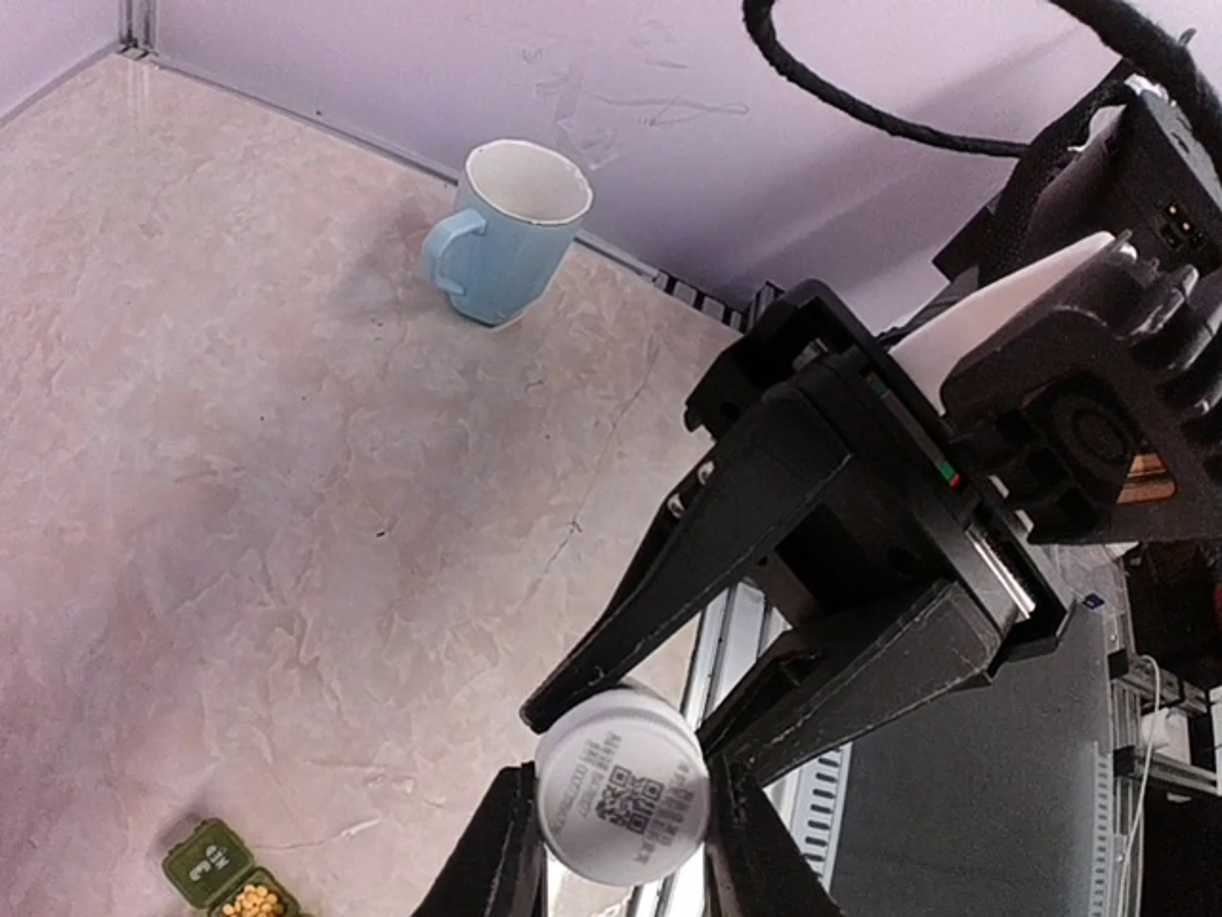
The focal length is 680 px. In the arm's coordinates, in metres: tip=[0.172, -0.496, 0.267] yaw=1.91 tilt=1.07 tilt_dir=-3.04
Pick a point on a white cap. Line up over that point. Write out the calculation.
White cap: at (621, 791)
Going straight down, the gripper lands at: (621, 793)
Offset right in the picture ~ -0.003 m
Offset up in the picture ~ 0.000 m
Picture right, in the arm's axes = (cos(yaw), sin(yaw)) = (cos(1.91), sin(1.91)) = (-0.333, 0.943)
Picture up, in the arm's axes = (-sin(yaw), cos(yaw)) = (-0.943, -0.333)
Move = offset right * picture right + offset up * picture up = -0.003 * (-0.333, 0.943) + 0.000 * (-0.943, -0.333) = (0.001, -0.003) m
New position = tip + move = (0.172, -0.496) + (0.001, -0.003) = (0.173, -0.499) m
Distance to move = sqrt(0.001**2 + (-0.003)**2) = 0.003 m
Already lined up (within 0.02 m)? 0.003 < 0.02, so yes
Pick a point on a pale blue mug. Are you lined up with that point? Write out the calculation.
Pale blue mug: at (493, 253)
Going straight down, the gripper lands at: (621, 793)
Offset right in the picture ~ -0.003 m
Offset up in the picture ~ 0.313 m
Picture right, in the arm's axes = (cos(yaw), sin(yaw)) = (cos(1.91), sin(1.91)) = (-0.333, 0.943)
Picture up, in the arm's axes = (-sin(yaw), cos(yaw)) = (-0.943, -0.333)
Move = offset right * picture right + offset up * picture up = -0.003 * (-0.333, 0.943) + 0.313 * (-0.943, -0.333) = (-0.294, -0.107) m
New position = tip + move = (0.172, -0.496) + (-0.294, -0.107) = (-0.122, -0.603) m
Distance to move = sqrt((-0.294)**2 + (-0.107)**2) = 0.313 m
Lined up (within 0.02 m)? 0.313 >= 0.02, so no
